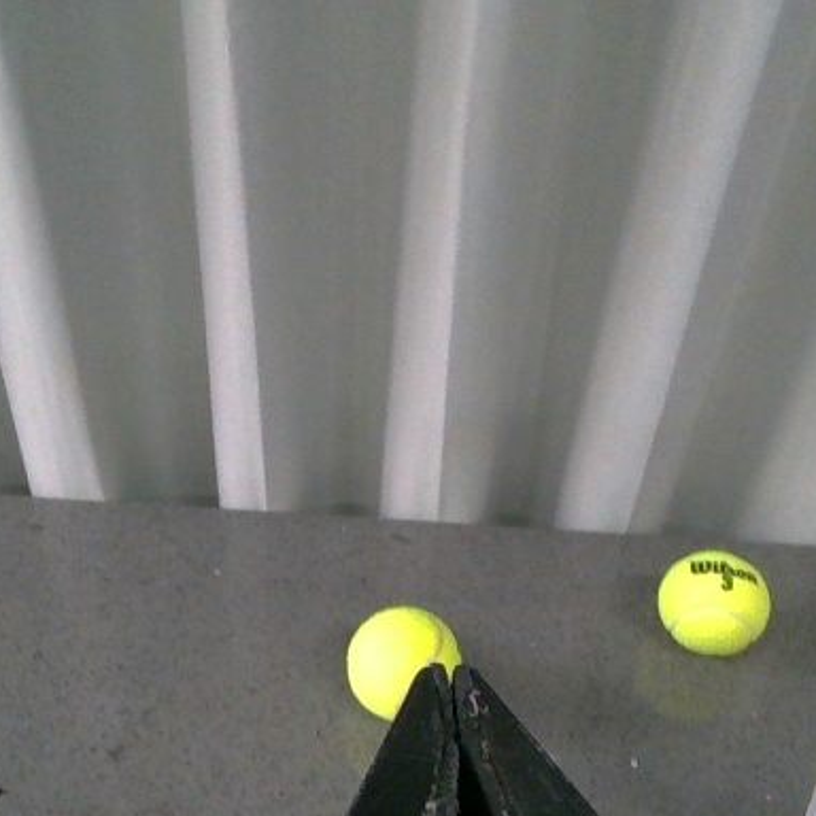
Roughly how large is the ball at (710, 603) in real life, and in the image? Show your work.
Physical size ≈ 6.8 cm
Edges: (659, 603), (770, 603)
Size in the image = 770 - 659 = 111 px
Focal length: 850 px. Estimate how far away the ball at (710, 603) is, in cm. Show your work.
Distance = focal length * physical size / size in the image = 850 * 6.8 / 111 = 52.1 cm
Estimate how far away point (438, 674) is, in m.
0.095
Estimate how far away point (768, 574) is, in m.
0.656
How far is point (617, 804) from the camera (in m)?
0.467
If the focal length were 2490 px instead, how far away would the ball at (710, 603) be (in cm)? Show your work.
Distance = focal length * physical size / size in the image = 2490 * 6.8 / 111 = 152.5 cm
